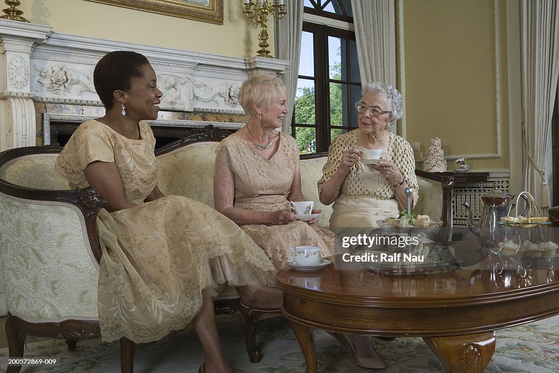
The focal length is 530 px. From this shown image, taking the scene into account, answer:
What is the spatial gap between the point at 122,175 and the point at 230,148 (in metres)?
0.62

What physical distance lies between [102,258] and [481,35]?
16.5ft

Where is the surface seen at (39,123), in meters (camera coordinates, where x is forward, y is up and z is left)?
(3.73, 0.44, 1.68)

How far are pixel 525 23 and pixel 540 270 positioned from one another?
422 centimetres

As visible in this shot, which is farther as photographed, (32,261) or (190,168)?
(190,168)

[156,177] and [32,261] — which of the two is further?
[156,177]

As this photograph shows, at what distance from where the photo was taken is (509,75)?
5441 millimetres

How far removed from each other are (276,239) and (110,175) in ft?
2.47

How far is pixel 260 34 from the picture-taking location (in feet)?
16.0

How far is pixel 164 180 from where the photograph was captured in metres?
3.08

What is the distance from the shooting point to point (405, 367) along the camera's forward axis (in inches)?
86.4

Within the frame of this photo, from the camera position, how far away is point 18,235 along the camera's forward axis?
2057mm

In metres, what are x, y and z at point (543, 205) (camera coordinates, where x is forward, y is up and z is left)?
(5.09, -0.18, -2.52)

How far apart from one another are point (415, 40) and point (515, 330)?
4.36 m

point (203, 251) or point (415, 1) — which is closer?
point (203, 251)

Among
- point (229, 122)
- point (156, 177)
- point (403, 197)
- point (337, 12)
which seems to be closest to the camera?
point (156, 177)

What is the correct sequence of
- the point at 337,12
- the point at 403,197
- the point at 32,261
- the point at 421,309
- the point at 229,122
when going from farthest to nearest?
the point at 337,12 > the point at 229,122 > the point at 403,197 > the point at 32,261 > the point at 421,309

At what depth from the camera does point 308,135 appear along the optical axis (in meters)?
5.88

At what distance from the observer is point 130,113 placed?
92.1 inches

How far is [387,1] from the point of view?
245 inches

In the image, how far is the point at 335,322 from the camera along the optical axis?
154 cm

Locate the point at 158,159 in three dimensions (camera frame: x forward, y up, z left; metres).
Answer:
(3.12, 0.16, 0.71)

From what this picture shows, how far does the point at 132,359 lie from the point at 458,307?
123 centimetres
